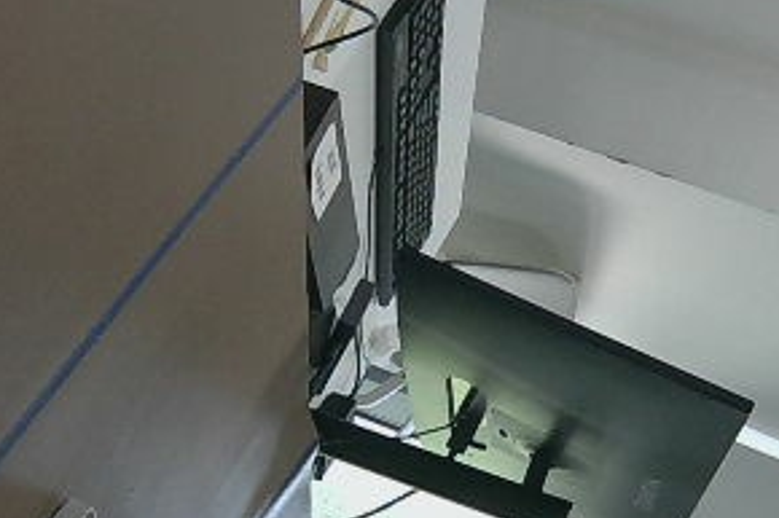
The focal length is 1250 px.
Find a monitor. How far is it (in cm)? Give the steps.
Location: (530, 398)
Edge pixels: (403, 345), (707, 481)
Apparent size = sqrt((707 - 403)^2 + (481 - 345)^2) = 333 px
Actual size ≈ 30.9 cm
Distance = focal length * actual size / apparent size = 1250 * 30.9 / 333 = 116.0 cm
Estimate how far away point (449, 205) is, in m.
1.759
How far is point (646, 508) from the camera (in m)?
1.266
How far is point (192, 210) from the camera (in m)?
0.700
